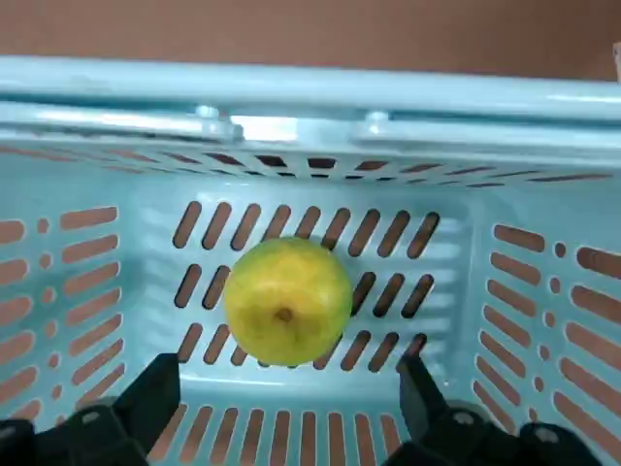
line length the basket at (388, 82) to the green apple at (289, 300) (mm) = 150
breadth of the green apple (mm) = 79
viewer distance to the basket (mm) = 91
